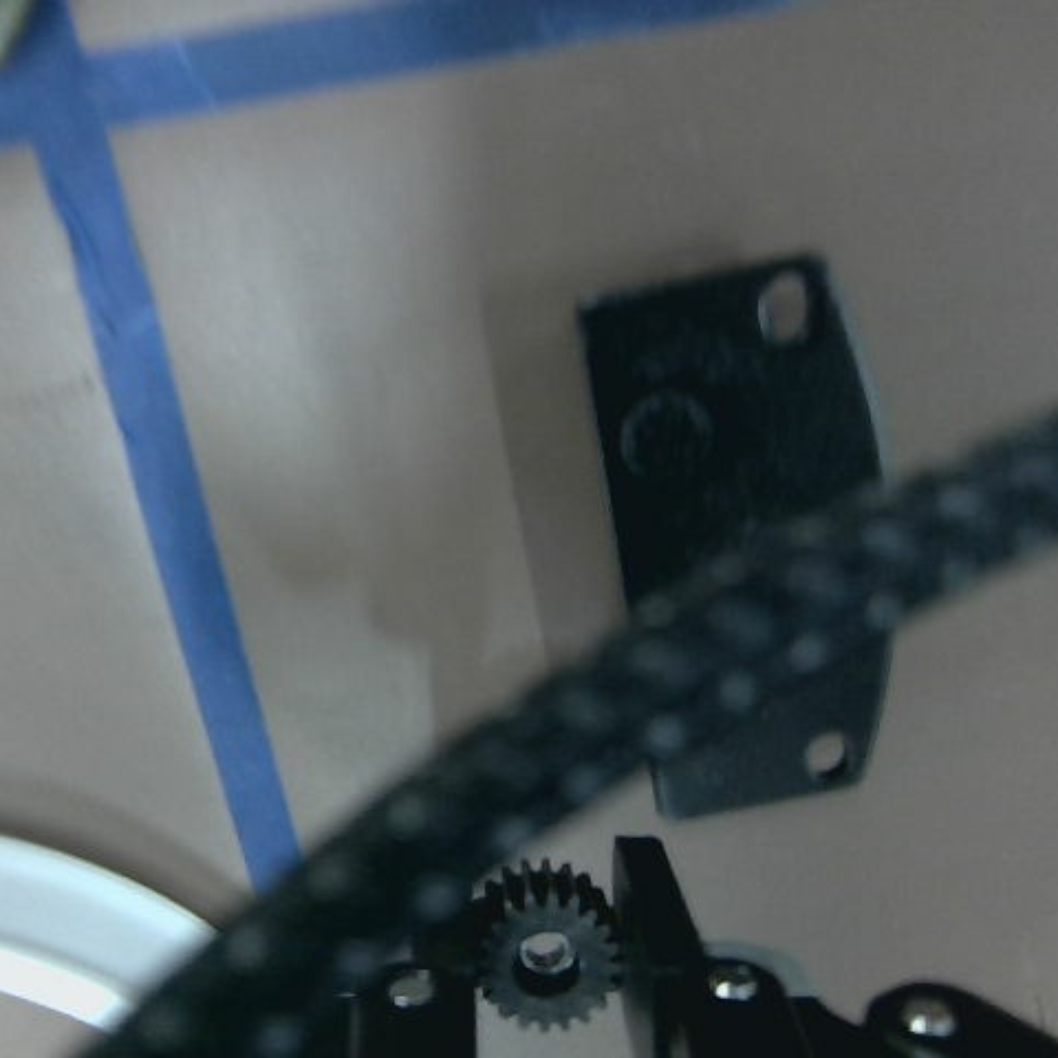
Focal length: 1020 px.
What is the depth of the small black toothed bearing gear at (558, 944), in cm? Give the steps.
Real span ≈ 1.9 cm
Endpoints: (483, 944), (616, 944)
Span in the image = 616 - 483 = 133 px
Distance from the camera = focal length · real span / span in the image = 1020 · 1.9 / 133 = 14.6 cm
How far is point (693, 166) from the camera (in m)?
0.144
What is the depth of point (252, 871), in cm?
18.3
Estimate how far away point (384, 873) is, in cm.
13.3
